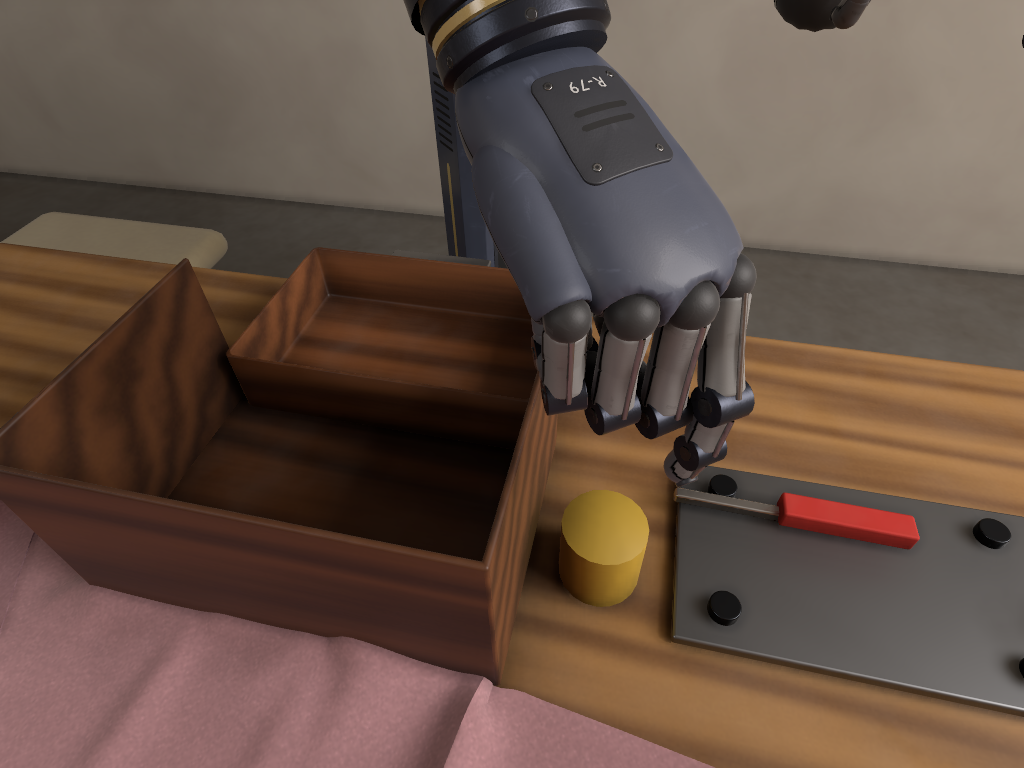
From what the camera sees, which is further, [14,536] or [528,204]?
[14,536]

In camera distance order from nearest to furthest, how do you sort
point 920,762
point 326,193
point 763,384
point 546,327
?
point 546,327
point 920,762
point 763,384
point 326,193

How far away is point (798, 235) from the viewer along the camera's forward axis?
74.08 inches

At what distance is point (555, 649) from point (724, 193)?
1.766 m

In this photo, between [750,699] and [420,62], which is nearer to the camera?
[750,699]

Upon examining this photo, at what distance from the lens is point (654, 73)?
65.30 inches

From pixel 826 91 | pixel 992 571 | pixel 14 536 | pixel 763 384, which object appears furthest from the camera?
pixel 826 91

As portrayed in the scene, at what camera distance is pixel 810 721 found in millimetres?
324

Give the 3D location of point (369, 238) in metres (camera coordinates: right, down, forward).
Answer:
(-0.471, -0.480, 2.029)

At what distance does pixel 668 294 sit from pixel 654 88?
5.676 ft

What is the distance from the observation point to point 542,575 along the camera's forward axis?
1.266 feet

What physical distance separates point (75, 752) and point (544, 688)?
247mm

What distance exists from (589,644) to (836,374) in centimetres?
31.4

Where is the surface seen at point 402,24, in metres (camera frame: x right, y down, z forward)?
(-0.306, -1.004, 1.717)

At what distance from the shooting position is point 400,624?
308 millimetres

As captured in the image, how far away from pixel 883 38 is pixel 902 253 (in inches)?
24.91

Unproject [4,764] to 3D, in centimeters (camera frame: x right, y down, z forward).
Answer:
(-26.1, 19.6, 31.6)

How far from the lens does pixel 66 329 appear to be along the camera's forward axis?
571mm

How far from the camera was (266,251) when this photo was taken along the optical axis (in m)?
1.986

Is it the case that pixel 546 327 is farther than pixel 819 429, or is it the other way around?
pixel 819 429

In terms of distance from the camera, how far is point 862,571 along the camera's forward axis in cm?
37.5

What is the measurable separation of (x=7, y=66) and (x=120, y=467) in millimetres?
2533

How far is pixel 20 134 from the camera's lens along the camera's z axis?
228.9 centimetres
